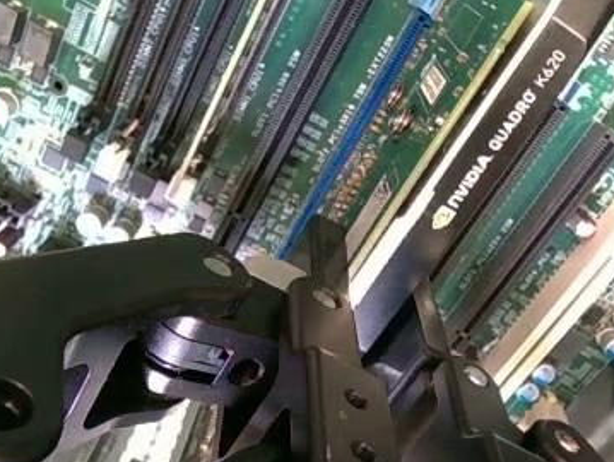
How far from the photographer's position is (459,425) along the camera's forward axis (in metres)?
0.11

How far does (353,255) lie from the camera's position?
0.488 ft

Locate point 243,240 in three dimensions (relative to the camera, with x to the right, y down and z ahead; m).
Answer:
(-0.020, 0.003, 0.216)

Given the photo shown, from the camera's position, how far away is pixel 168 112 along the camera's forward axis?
0.651 feet

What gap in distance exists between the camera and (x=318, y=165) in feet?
0.67

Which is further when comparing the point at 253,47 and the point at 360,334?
the point at 253,47

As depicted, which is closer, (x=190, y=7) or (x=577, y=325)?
(x=190, y=7)

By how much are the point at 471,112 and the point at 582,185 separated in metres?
0.08

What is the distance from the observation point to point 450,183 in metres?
0.13

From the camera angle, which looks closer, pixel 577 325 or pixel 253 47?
pixel 253 47

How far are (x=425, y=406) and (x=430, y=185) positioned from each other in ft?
0.14

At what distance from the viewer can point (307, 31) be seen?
0.19 meters

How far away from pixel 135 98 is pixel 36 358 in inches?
5.39

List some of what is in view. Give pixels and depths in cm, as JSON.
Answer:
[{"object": "gpu", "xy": [496, 130], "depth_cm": 13.0}]

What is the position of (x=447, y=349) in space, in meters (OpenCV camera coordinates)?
(0.028, 0.024, 0.133)

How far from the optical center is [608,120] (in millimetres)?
194

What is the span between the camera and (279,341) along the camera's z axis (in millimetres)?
110

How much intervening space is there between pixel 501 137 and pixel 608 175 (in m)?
0.09
